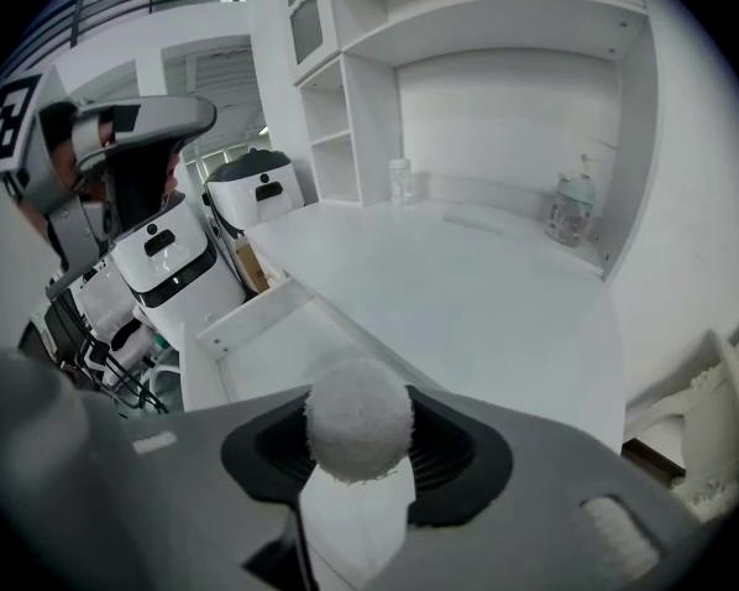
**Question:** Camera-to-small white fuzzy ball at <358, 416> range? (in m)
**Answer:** 0.078 m or so.

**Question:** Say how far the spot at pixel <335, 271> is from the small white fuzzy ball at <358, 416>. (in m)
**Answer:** I get 0.264 m.

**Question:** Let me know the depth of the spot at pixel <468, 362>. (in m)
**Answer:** Somewhere near 0.168 m.

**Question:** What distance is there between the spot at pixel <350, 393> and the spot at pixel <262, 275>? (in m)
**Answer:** Close to 0.931 m.

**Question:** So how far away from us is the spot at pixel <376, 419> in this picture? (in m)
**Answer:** Somewhere near 0.077 m.

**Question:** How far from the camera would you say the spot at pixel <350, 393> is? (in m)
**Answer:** 0.083 m.

